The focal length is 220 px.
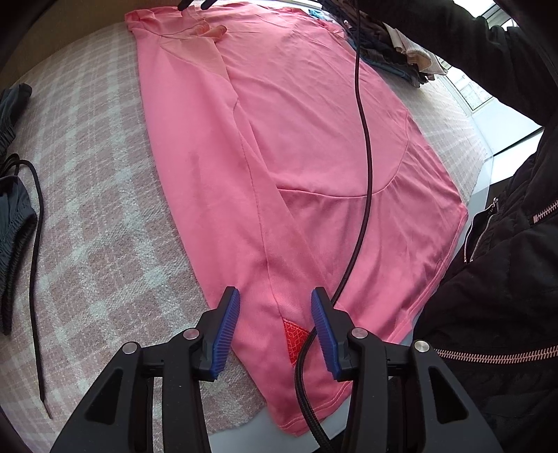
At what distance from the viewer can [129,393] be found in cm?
4.2
